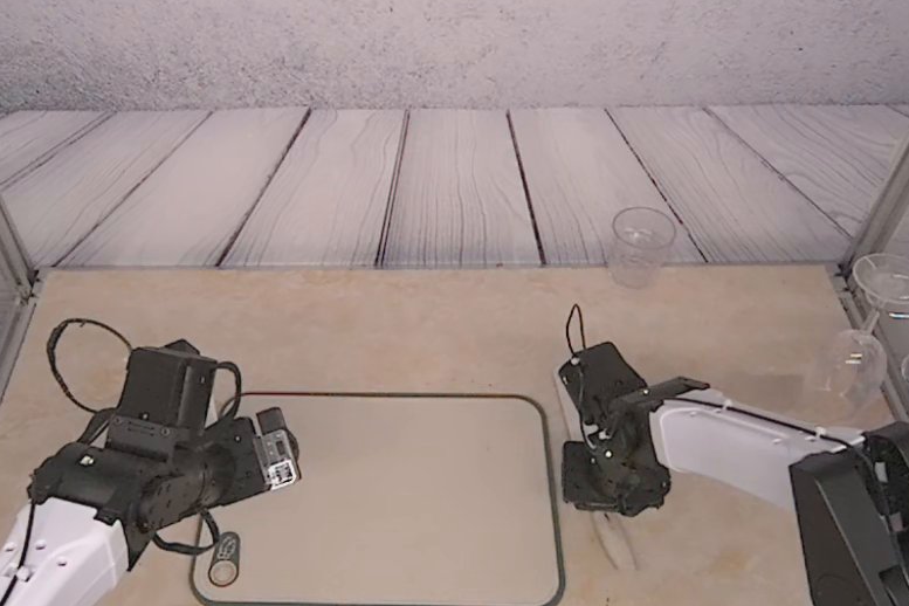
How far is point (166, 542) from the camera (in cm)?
66.1
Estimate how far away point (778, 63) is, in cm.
103.7
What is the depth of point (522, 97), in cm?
106.7
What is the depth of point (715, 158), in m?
1.142
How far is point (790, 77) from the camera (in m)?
1.049
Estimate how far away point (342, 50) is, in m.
1.027
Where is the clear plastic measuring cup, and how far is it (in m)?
(642, 234), 1.221 m
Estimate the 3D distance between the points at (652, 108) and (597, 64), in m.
0.098
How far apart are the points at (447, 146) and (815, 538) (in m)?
0.710
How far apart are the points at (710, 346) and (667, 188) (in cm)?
21.6
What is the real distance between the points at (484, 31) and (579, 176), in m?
0.245
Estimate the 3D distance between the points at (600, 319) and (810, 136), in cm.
34.4
